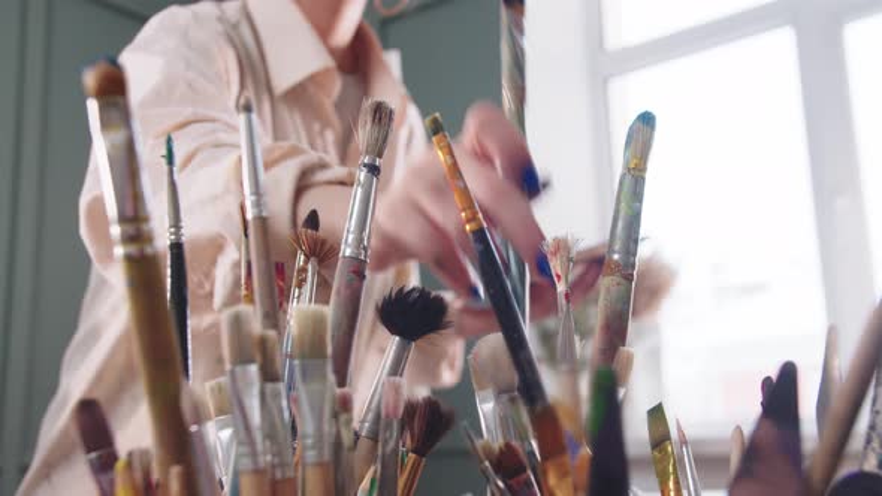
distance from the wooden brush handle seen at x=346, y=314 to the metal ferrule seen at x=120, y=177?
Options: 0.13 metres | 0.03 metres | 0.06 metres
0.13 metres
Estimate the depth separation of pixel x=213, y=205 relative to the splayed brush bristles seen at x=413, y=312.
Options: 0.09 metres | 0.19 metres
0.19 metres
From the camera's point of view, is the wooden brush handle seen at x=346, y=314 or the metal ferrule seen at x=120, y=177 farther away?
Options: the wooden brush handle | the metal ferrule
the wooden brush handle
Give the depth of pixel x=514, y=159 relative to the camera.
Options: 0.51 metres | 0.15 metres | 0.08 metres | 0.27 metres
0.51 metres
the camera and pixel x=105, y=85 less than 0.19 metres apart?
Options: No | Yes
No
